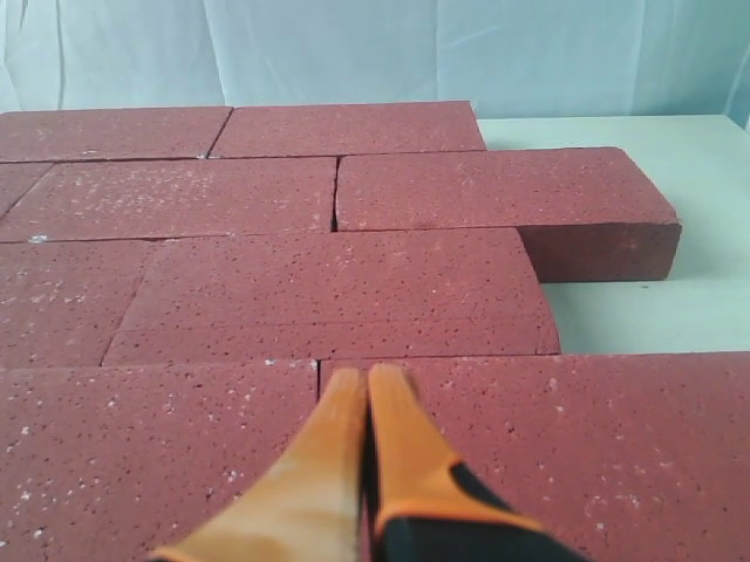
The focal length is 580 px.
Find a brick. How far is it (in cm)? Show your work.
Position in the image: (594, 221)
Edge pixels: (338, 220), (674, 212)
Size in pixels = √((674 − 338)² + (220 − 212)²) = 336 px
True size ≈ 23.2 cm
Distance = focal length × true size ÷ size in pixels = 580 × 23.2 ÷ 336 = 40.0 cm
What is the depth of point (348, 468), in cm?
7.9
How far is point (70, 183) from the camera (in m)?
0.46
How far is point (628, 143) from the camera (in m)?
0.61
